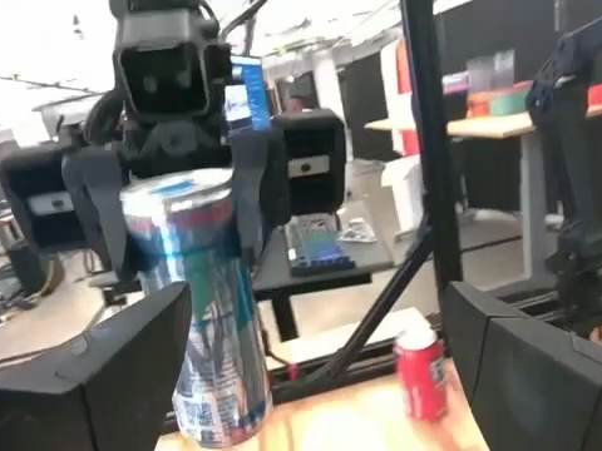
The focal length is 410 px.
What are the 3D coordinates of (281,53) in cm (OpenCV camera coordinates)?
(-24.3, -208.1, 490.2)

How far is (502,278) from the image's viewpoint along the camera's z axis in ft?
8.598

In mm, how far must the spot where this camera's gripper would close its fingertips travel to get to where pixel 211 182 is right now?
91

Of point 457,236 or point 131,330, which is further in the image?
point 457,236

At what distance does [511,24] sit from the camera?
263.0 cm

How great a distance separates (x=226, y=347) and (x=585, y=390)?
0.144 m

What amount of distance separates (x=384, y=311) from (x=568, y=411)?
0.609 meters

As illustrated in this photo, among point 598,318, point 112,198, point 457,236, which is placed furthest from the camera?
point 598,318

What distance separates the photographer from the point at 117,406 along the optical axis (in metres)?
0.065

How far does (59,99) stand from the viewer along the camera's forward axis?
15.599ft

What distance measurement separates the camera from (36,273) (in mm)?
3749

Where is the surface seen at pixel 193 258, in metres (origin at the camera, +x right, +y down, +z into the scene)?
(-0.045, 0.014, 0.167)

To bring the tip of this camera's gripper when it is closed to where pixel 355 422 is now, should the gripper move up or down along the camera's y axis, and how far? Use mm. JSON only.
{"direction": "down", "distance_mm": 273}

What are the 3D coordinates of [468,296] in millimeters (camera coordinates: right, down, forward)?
(38, 16, 95)

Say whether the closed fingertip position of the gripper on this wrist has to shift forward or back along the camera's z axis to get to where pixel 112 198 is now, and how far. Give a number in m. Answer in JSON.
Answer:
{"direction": "forward", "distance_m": 0.067}

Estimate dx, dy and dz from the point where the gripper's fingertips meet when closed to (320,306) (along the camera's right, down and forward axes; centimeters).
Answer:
(12.0, 51.3, 258.1)

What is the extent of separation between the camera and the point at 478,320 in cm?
8.8

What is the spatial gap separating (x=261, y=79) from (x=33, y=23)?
3.955m

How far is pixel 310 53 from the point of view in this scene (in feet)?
16.361

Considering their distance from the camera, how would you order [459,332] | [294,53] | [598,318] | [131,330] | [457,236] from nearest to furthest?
[131,330]
[459,332]
[457,236]
[598,318]
[294,53]

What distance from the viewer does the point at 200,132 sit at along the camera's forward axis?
0.229 metres

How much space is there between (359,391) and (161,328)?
64.5cm

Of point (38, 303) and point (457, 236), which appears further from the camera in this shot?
point (38, 303)

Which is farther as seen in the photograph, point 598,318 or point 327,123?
point 598,318

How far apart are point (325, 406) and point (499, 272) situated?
2.418 m

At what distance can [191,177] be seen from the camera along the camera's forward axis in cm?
19.0
